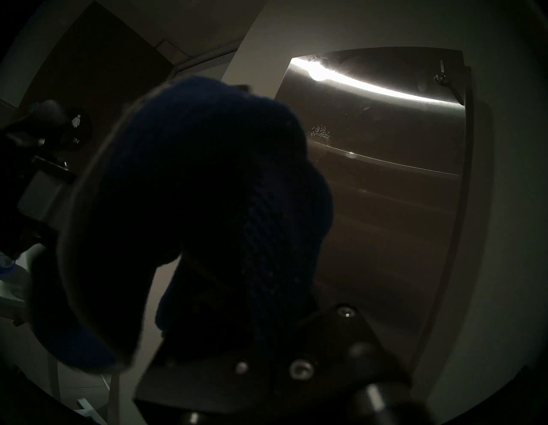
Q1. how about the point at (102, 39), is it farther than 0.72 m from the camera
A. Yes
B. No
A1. A

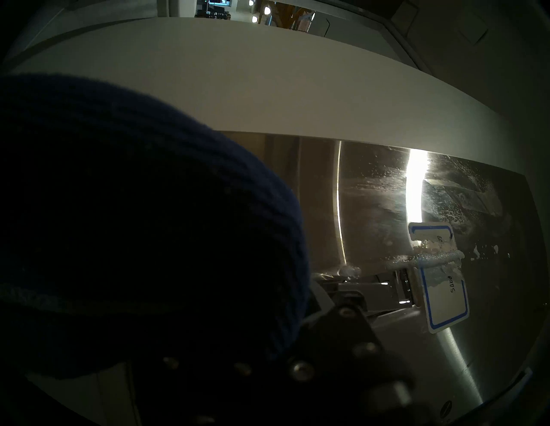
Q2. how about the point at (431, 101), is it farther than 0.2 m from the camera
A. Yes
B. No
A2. A

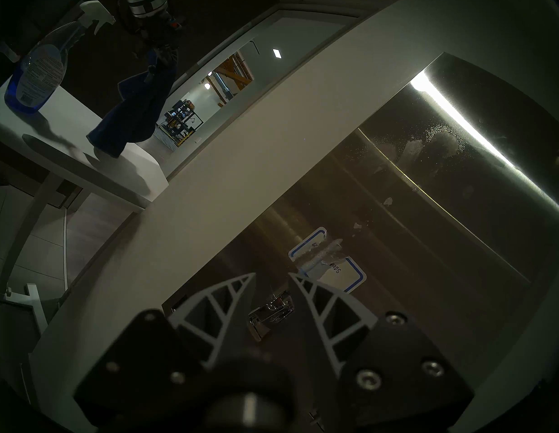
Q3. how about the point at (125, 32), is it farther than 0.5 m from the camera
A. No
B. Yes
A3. B

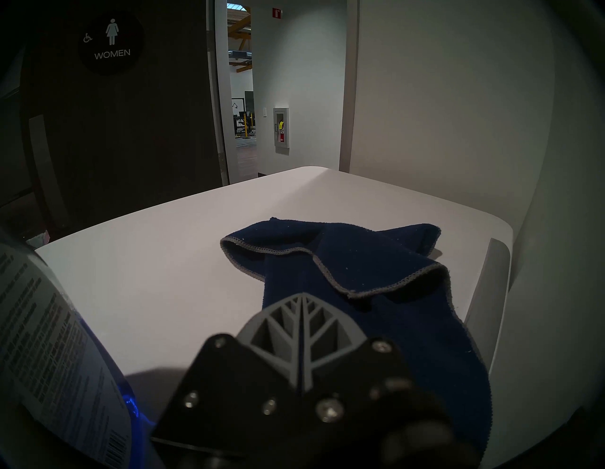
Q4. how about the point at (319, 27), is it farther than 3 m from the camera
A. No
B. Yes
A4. A

